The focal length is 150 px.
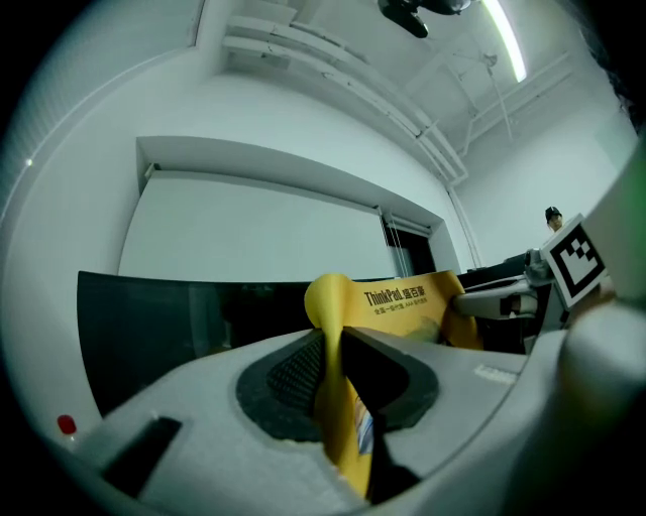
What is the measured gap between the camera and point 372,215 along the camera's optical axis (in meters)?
0.937

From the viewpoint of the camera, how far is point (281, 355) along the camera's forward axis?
0.067 m

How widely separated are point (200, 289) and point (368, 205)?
3.226 feet

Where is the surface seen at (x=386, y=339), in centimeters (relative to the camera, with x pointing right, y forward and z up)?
(3.6, 8.3, -5.1)

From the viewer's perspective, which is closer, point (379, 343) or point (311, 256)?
point (379, 343)

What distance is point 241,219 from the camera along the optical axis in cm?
53.3

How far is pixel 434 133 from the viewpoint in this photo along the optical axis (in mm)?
1249

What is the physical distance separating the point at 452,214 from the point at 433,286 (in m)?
2.305

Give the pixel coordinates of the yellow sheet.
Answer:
(343, 413)

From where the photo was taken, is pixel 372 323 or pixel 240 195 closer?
pixel 372 323

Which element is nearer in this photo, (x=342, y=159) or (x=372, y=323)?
(x=372, y=323)

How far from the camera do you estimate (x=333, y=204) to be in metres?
0.795

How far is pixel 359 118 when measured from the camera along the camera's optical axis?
4.043 feet

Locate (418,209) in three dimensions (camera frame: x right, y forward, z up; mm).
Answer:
(716, 1064, 376)

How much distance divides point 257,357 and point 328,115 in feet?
4.584

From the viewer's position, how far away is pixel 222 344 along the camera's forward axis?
0.505 feet

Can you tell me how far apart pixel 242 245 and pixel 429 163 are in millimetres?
2558

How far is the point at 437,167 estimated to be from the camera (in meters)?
1.767
